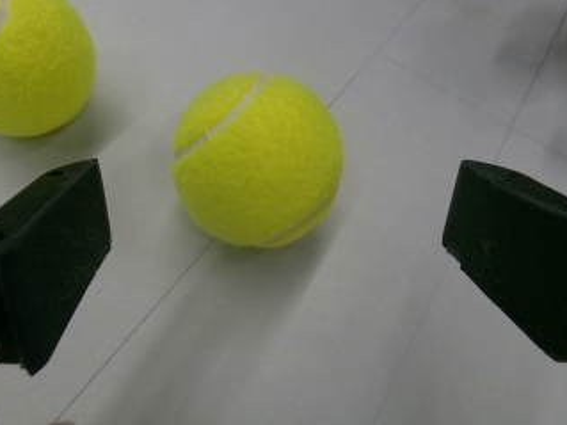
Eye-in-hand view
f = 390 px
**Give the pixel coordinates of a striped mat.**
not found

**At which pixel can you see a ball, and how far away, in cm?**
[258, 159], 12.0 cm

